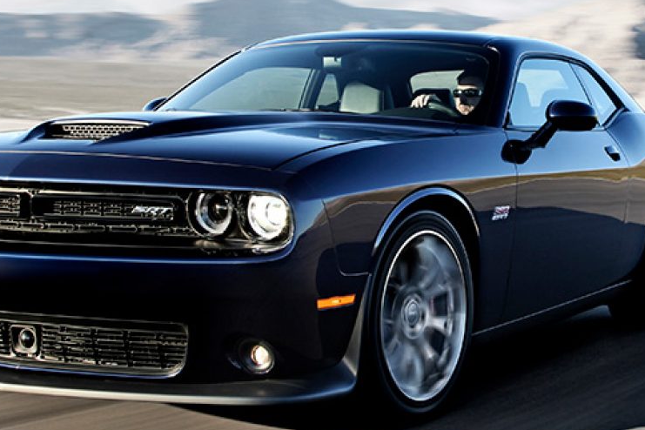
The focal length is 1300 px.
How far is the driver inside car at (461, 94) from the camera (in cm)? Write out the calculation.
Endpoints: (412, 106), (479, 73)
Actual size: about 29.8 cm
Size in pixels = sqrt((479 - 412)^2 + (106 - 73)^2) = 75 px
Depth = focal length * actual size / size in pixels = 1300 * 29.8 / 75 = 516.5 cm
